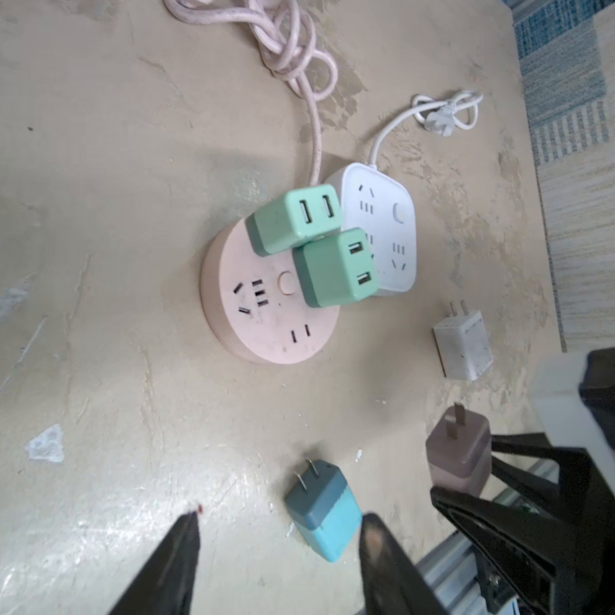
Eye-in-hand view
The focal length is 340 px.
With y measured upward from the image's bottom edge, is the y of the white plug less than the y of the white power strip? yes
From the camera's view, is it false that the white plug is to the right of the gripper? no
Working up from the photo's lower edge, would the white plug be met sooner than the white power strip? yes
